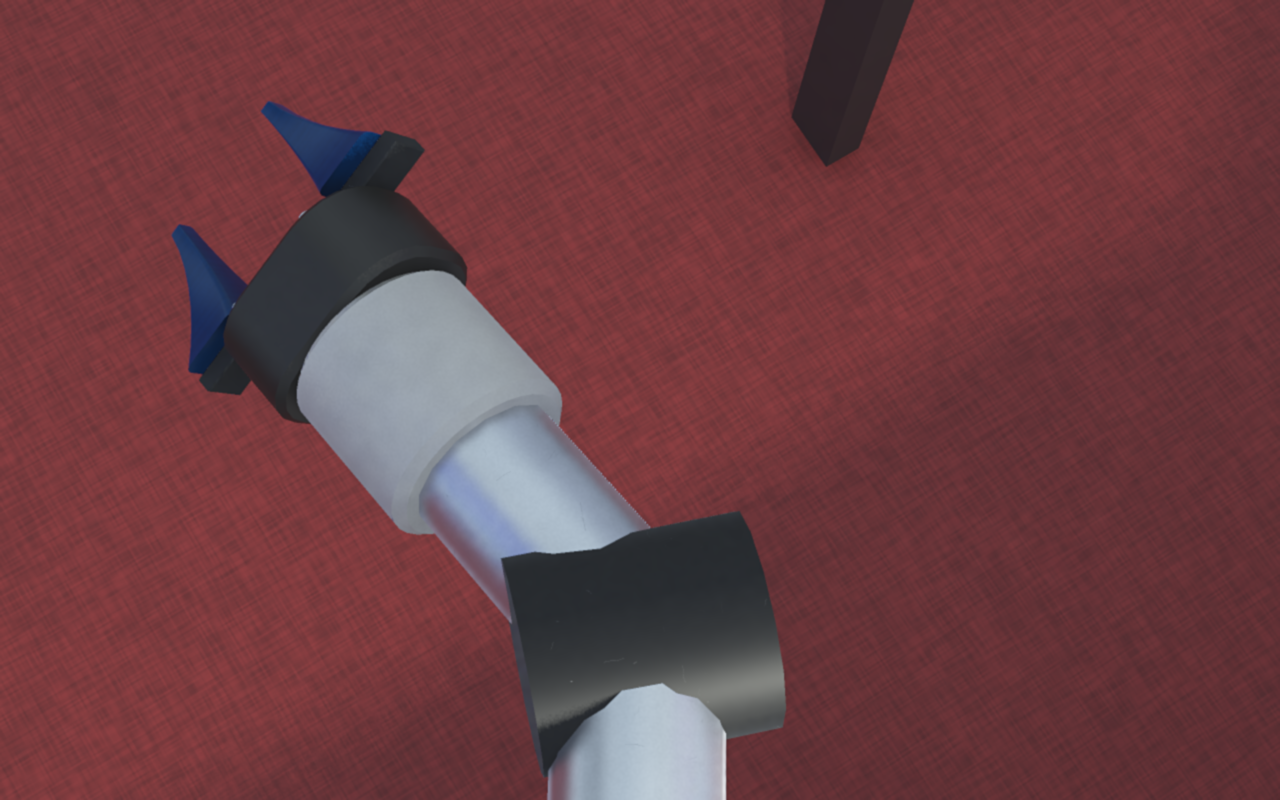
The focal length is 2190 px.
Determine the distance from pixel (693, 60) to pixel (15, 142).
A. 0.9 ft
B. 0.5 ft
C. 1.8 ft
=> C. 1.8 ft
At what distance from the camera does pixel (693, 60) appear?
A. 9.6 ft
B. 15.9 ft
C. 5.8 ft
D. 3.5 ft
=> C. 5.8 ft
From this vantage point, how far off is pixel (655, 512)?
A. 5.4 ft
B. 9.1 ft
=> A. 5.4 ft
Can you tell how far pixel (15, 142) is from the camera?
A. 9.5 ft
B. 5.6 ft
C. 3.3 ft
D. 2.0 ft
=> B. 5.6 ft
Report the point-to-point distance between pixel (655, 512) and pixel (265, 403).
A. 1.8 ft
B. 3.2 ft
C. 1.0 ft
D. 5.7 ft
=> C. 1.0 ft
What is the distance between the camera and pixel (371, 593)?
A. 5.3 ft
B. 3.0 ft
C. 1.6 ft
=> A. 5.3 ft
